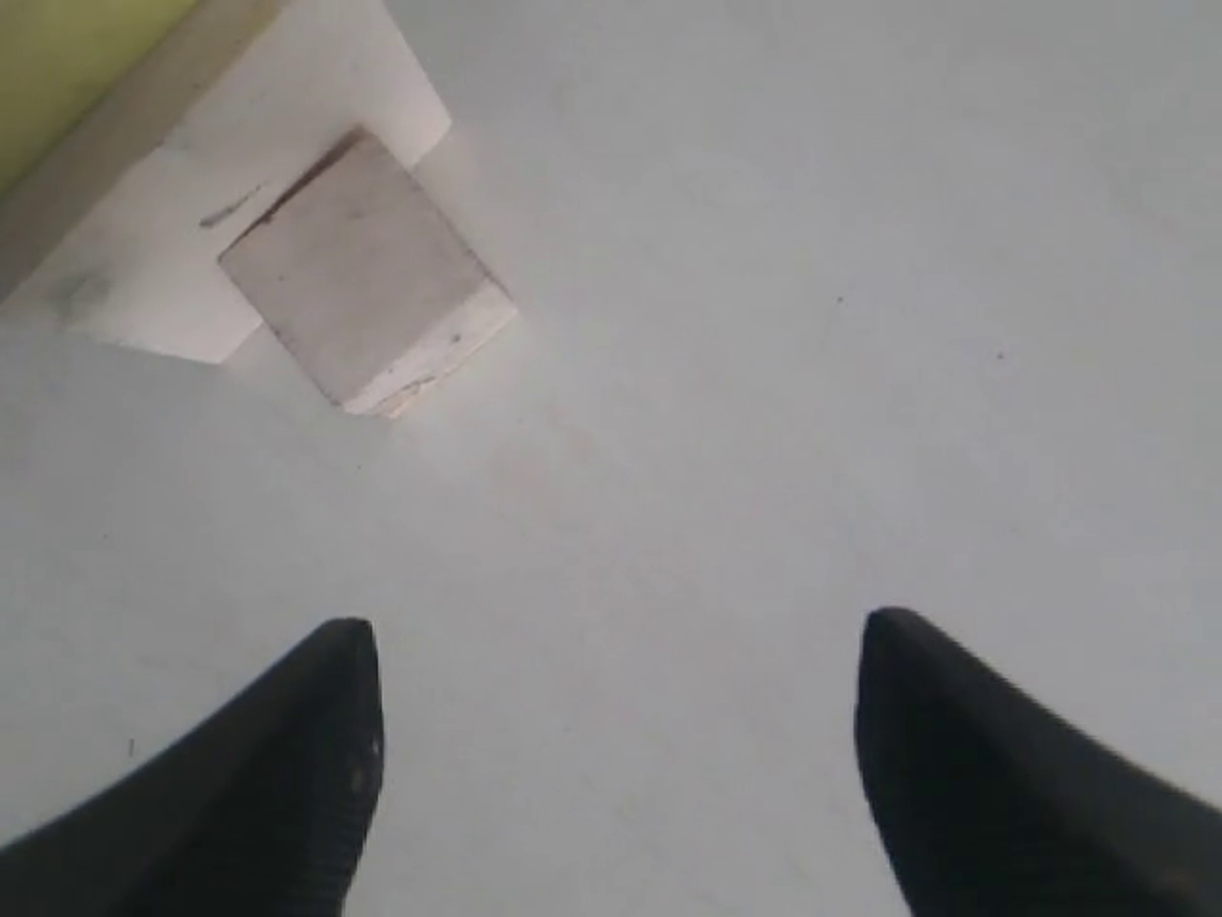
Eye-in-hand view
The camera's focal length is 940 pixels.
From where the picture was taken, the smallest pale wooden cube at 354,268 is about 18.3 cm away.
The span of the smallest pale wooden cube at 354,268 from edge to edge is 4.0 cm.
